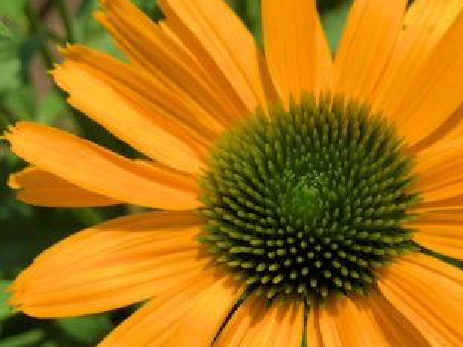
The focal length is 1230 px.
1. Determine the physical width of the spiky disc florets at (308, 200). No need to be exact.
33 millimetres.
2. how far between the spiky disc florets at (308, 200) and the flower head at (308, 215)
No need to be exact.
3 millimetres.
